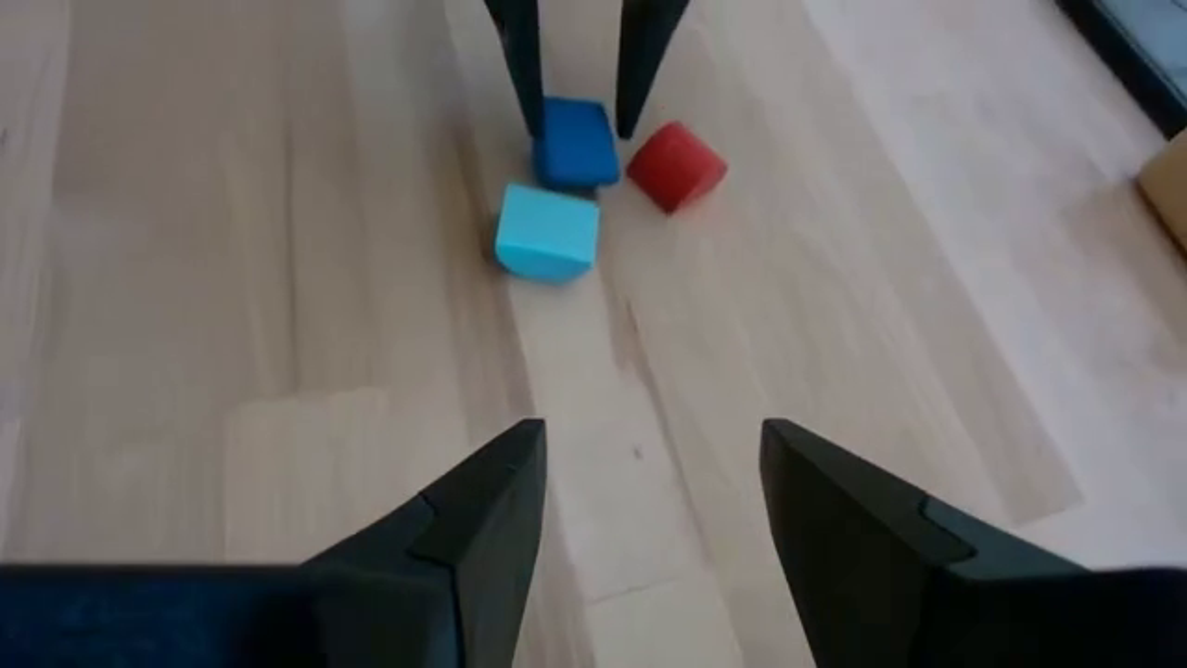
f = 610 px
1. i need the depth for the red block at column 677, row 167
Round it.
10 in, roughly.
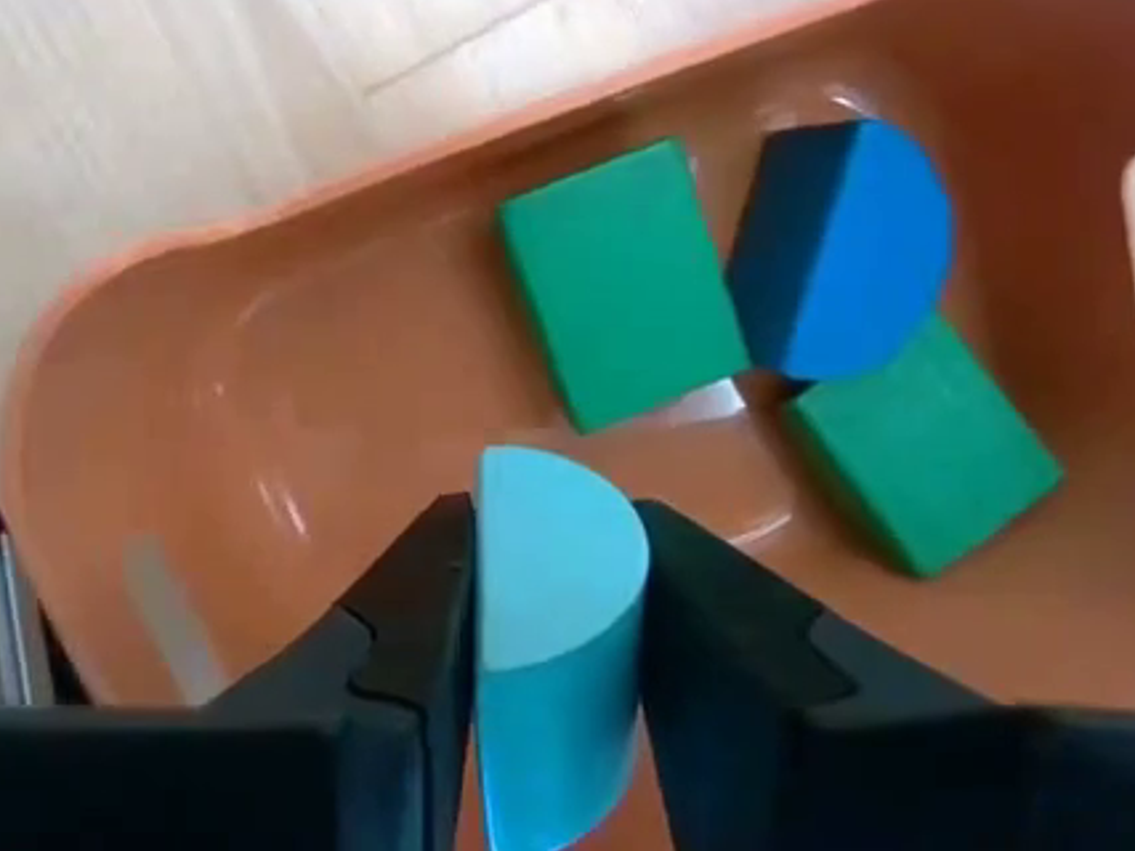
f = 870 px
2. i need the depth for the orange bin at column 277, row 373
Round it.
6 in, roughly.
